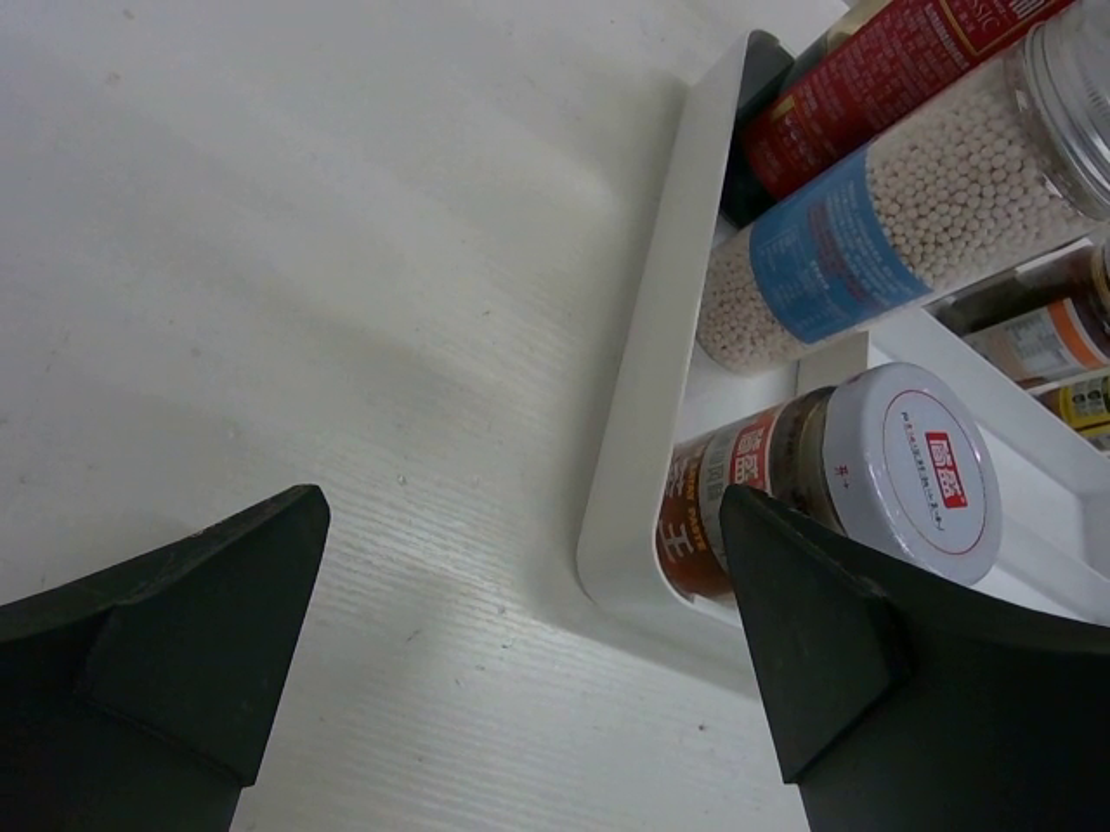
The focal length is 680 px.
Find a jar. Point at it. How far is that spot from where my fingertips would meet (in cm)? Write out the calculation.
Where the fingertips would meet: at (520, 501), depth ≈ 14.9 cm
Jar: at (992, 177), depth ≈ 18.6 cm
Ahead = object depth - fingertip depth = 18.6 - 14.9 = 3.7 cm
Right of the fingertips ≈ 13.0 cm
Down from the fingertips ≈ -8.6 cm
Distance = √(ahead² + right² + down²) = √(3.7² + 13.0² + (-8.6)²) = 16.0 cm
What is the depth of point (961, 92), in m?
0.194
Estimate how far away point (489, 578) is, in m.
0.210
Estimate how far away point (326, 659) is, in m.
0.180
